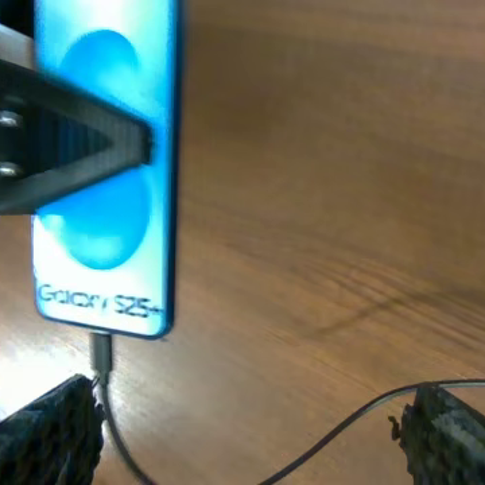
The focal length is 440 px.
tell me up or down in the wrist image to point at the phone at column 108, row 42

Up

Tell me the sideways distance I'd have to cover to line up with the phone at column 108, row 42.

Left 62 millimetres

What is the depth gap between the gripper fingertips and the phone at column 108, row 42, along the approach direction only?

Roughly 125 millimetres

